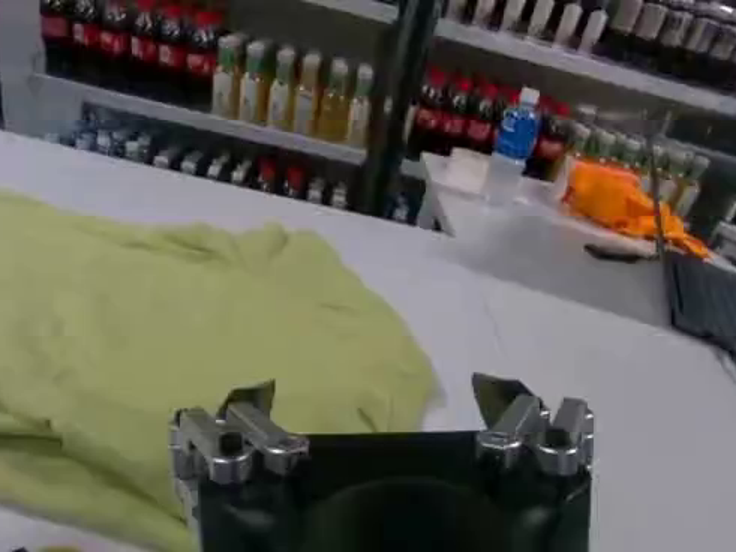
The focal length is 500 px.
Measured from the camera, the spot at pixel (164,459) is 10 in away.
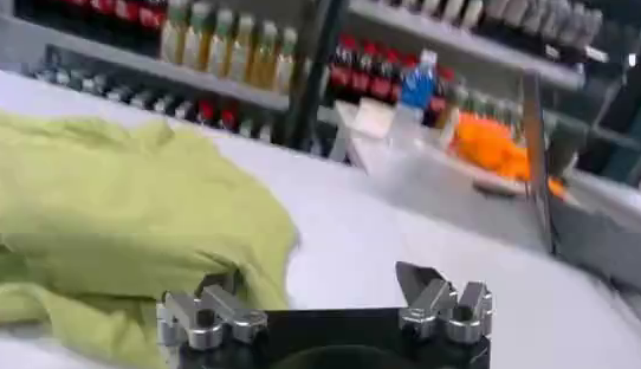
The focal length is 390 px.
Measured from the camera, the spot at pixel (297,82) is 49 in away.
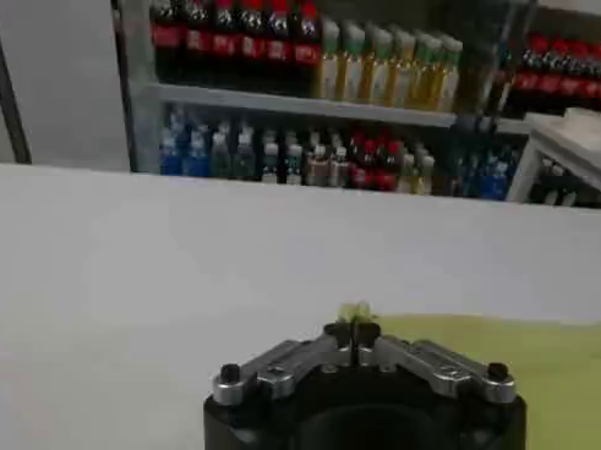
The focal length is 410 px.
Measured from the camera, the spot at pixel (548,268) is 16 in away.
